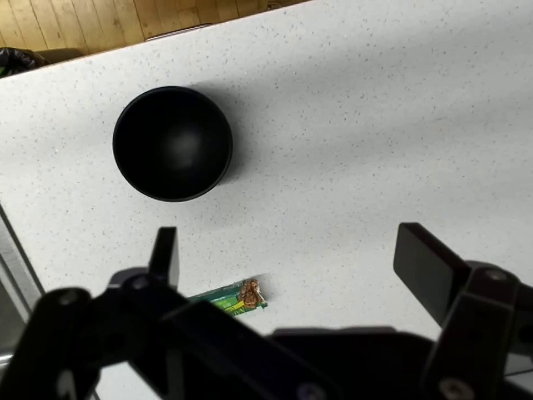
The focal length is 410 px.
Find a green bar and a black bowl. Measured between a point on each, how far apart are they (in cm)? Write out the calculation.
Green bar: pixel (232, 298), depth ≈ 55.8 cm
Black bowl: pixel (172, 143), depth ≈ 46.9 cm
Difference across the image ≈ 21.3 cm
Depth difference = 55.8 − 46.9 = 8.9 cm
Straight-line distance = √(difference across the image² + depth difference²) = √(21.3² + 8.9²) = 23.1 cm
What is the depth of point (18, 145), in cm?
46.7
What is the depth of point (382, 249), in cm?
54.9
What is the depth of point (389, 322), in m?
0.604
